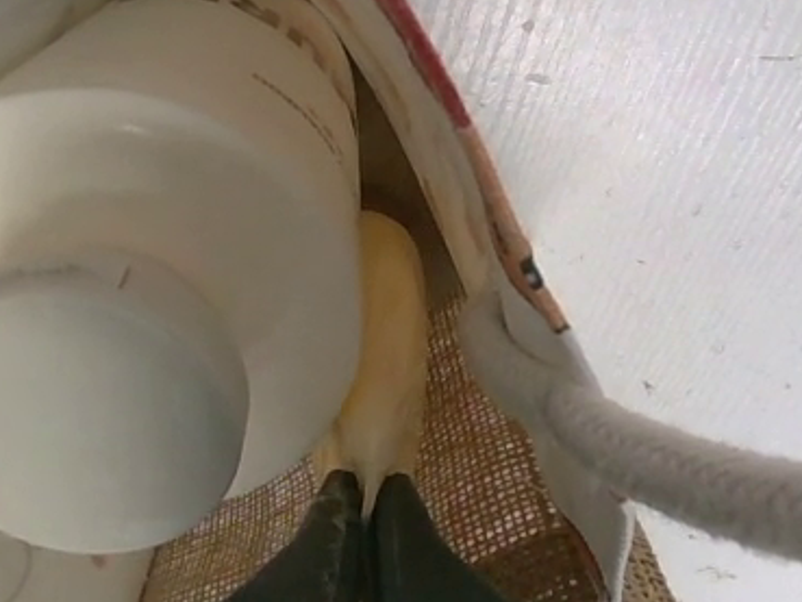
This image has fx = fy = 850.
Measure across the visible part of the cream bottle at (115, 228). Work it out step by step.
Physical size ≈ 6.6 cm
Edges: (10, 76), (284, 470)
Size in the image = √((284 - 10)² + (470 - 76)²) = 480 px
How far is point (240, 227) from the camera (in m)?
0.11
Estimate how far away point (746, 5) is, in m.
0.22
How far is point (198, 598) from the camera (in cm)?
20.3
